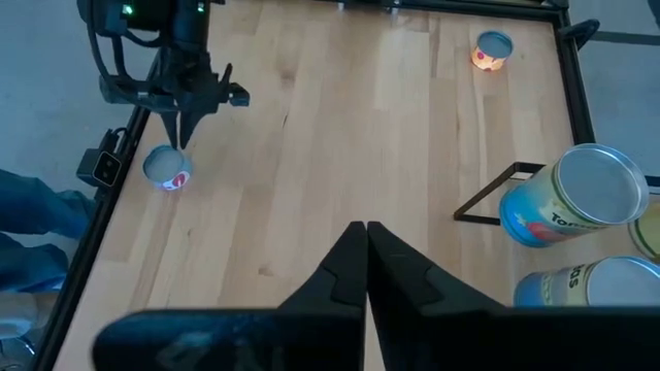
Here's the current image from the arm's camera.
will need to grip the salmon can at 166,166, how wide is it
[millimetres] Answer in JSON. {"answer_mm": 69}
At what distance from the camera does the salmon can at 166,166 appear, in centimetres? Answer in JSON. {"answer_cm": 50.2}
